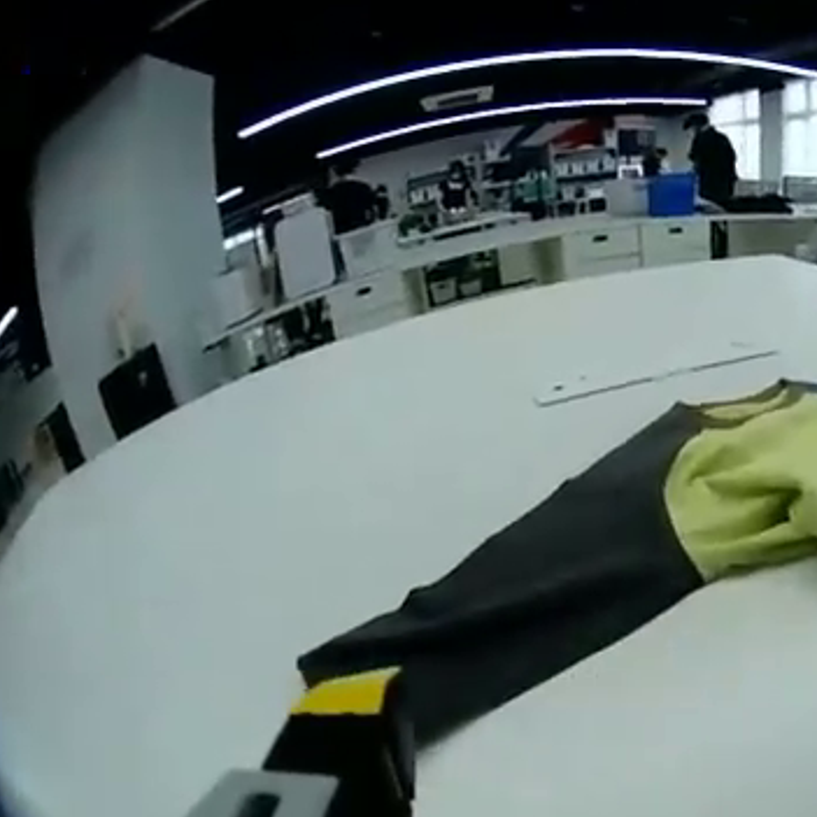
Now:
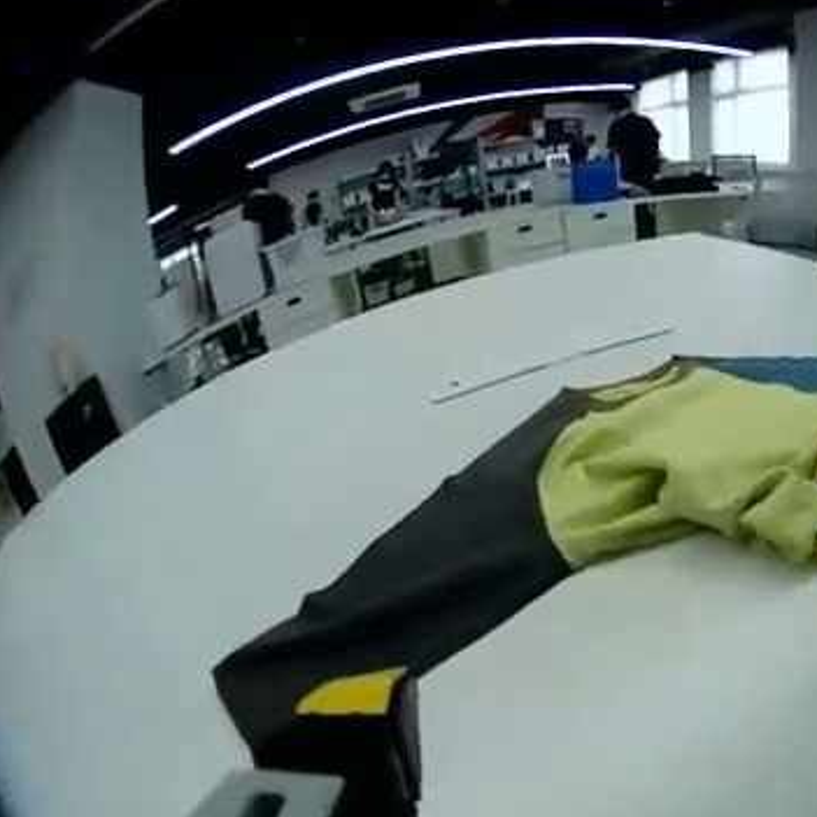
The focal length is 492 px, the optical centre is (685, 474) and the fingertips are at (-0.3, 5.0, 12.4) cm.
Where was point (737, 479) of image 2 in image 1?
out of view
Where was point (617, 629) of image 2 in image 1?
[751, 641]
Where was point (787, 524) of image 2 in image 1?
out of view
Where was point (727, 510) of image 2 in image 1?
out of view
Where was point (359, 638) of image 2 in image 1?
[471, 639]
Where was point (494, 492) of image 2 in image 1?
[618, 499]
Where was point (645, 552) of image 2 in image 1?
[773, 569]
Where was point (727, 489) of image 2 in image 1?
out of view
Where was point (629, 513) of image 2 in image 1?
[762, 530]
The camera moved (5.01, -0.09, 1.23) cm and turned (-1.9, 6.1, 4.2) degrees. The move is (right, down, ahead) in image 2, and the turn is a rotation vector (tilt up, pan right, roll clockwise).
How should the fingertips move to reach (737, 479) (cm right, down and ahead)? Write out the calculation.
Same point in image 1: out of view, so can't triangulate
Depth by eye ≈ 29.3 cm
Right of the camera = (x − centre x) × depth / focal length = (737 − 685) × 29.3 / 492 = 3.1 cm
Down from the camera = (y − centre y) × depth / focal length = (479 − 474) × 29.3 / 492 = 0.3 cm
Offset = (right, down, depth) − fingertips = (3.1, 0.3, 29.3) − (-0.3, 5.0, 12.4) = (3.4, -4.7, 16.9) cm
Between the fingers? no
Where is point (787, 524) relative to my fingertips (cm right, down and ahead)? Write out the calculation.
Same point in image 1: out of view, so can't triangulate
Depth by eye ≈ 27.0 cm
Right of the camera = (x − centre x) × depth / focal length = (787 − 685) × 27.0 / 492 = 5.6 cm
Down from the camera = (y − centre y) × depth / focal length = (524 − 474) × 27.0 / 492 = 2.7 cm
Offset = (right, down, depth) − fingertips = (5.6, 2.7, 27.0) − (-0.3, 5.0, 12.4) = (5.9, -2.3, 14.6) cm
Between the fingers? no
